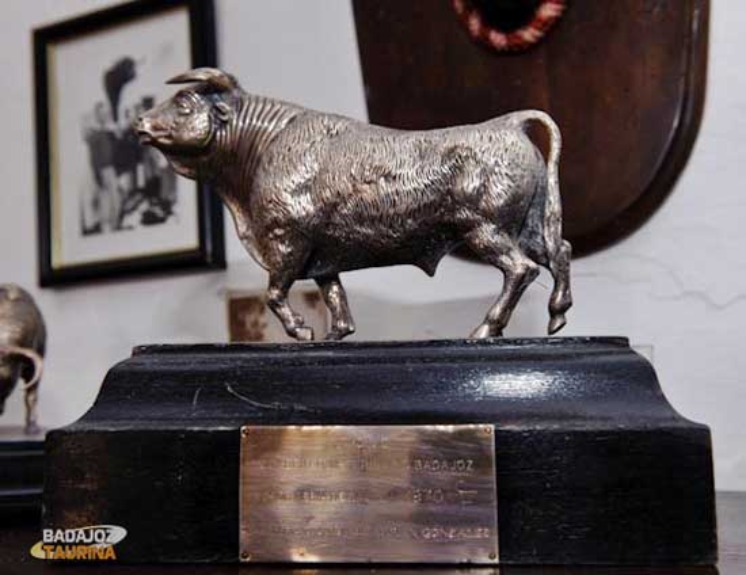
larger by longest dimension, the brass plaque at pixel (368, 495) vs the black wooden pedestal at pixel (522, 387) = black wooden pedestal
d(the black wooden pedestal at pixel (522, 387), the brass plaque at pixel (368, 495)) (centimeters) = 11
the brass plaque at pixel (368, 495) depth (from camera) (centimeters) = 80
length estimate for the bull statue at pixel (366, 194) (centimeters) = 27
